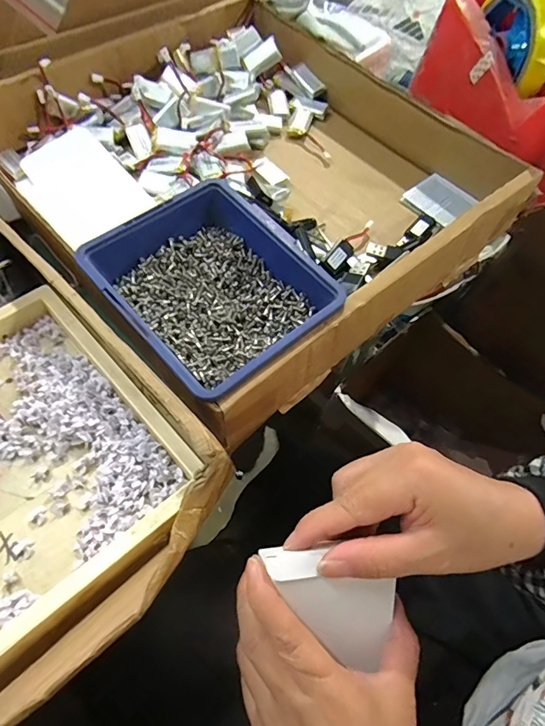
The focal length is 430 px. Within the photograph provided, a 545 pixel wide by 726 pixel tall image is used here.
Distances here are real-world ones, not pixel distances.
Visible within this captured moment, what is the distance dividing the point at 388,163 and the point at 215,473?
39.4cm

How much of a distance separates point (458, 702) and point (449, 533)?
186mm

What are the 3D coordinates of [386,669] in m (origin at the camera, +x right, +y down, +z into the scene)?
(0.062, 0.167, 0.220)

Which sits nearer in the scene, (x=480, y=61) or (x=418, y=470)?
(x=418, y=470)

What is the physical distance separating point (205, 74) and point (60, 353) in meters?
0.338

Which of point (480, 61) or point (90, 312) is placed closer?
point (90, 312)

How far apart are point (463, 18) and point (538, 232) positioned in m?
0.257

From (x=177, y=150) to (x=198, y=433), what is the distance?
0.305 meters

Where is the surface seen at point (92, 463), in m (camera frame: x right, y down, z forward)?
(-0.113, 0.064, 0.261)

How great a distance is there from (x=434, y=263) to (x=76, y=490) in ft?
0.984

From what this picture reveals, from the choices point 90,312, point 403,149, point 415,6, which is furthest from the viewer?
point 415,6

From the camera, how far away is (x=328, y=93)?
19.18 inches

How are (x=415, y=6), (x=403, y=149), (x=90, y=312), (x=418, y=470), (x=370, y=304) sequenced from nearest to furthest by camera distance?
(x=418, y=470)
(x=90, y=312)
(x=370, y=304)
(x=403, y=149)
(x=415, y=6)

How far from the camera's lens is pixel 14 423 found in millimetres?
271

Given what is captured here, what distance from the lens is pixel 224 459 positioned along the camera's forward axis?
238mm

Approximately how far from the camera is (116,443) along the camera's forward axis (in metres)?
0.265

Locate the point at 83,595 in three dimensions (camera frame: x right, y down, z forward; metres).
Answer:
(-0.100, 0.124, 0.213)

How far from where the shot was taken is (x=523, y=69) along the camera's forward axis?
0.401 m

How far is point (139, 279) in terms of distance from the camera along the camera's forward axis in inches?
12.03

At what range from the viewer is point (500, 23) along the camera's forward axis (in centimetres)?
41.6

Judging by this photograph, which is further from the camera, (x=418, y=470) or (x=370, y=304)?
(x=370, y=304)

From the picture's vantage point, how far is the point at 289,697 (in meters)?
0.201

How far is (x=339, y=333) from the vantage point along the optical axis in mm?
290
